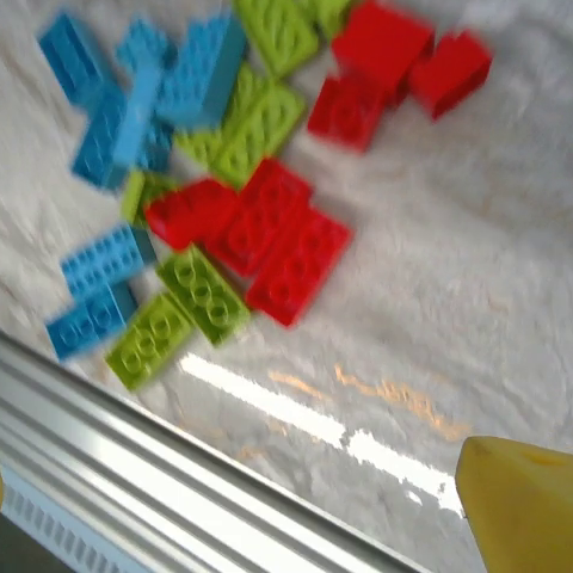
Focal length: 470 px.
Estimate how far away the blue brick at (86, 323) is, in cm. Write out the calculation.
True size ≈ 6.7 cm
Edge pixels: (54, 345), (132, 295)
Apparent size = √((132 − 54)² + (345 − 295)²) = 93 px
Distance from the camera = focal length × true size / apparent size = 470 × 6.7 / 93 = 33.9 cm
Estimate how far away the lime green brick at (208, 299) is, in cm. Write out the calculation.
True size ≈ 5.9 cm
Edge pixels: (174, 255), (233, 331)
Apparent size = √((233 − 174)² + (331 − 255)²) = 96 px
Distance from the camera = focal length × true size / apparent size = 470 × 5.9 / 96 = 28.9 cm
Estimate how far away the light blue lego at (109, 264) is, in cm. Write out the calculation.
True size ≈ 3.3 cm
Edge pixels: (95, 240), (119, 281)
Apparent size = √((119 − 95)² + (281 − 240)²) = 48 px
Distance from the camera = focal length × true size / apparent size = 470 × 3.3 / 48 = 32.3 cm
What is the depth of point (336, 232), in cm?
24.8
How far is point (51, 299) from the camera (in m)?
0.355
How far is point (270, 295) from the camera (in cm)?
26.3
